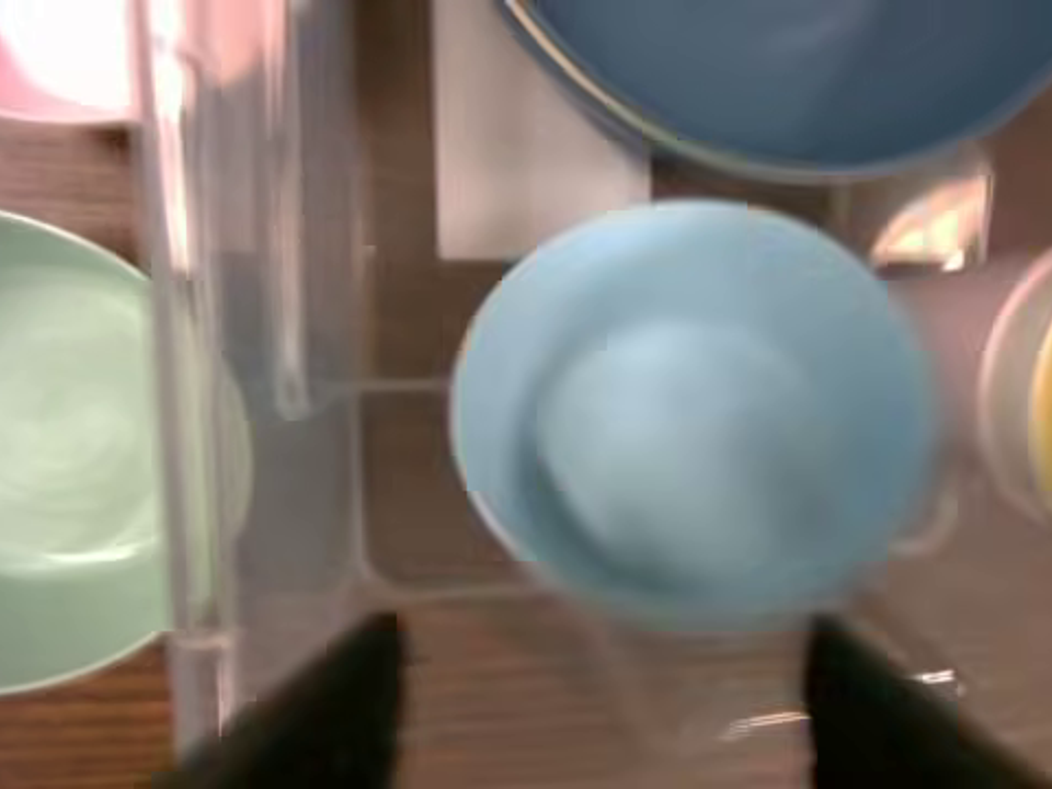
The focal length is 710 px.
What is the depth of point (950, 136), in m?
0.189
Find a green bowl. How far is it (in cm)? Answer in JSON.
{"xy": [33, 507], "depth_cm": 21.0}
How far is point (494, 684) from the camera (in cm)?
26.3
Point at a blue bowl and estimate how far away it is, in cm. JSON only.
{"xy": [785, 88], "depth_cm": 21.9}
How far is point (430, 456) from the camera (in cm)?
23.9
